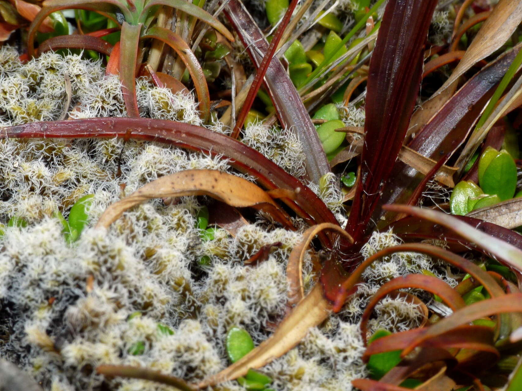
The distance between the lens and the dark red leaf at (280, 89) is 175 mm.
The distance separating the dark red leaf at (280, 89) and the rosette of leaves at (129, 21) is roughly 43 mm.
Along the camera's viewing axis, the green succulent leaf at (499, 175) is 169 mm out.
The range from the camera to the rosette of leaves at (129, 21) is 165 mm.
In camera coordinates, the leaf with brown spots at (198, 187) has a depth of 143 mm.
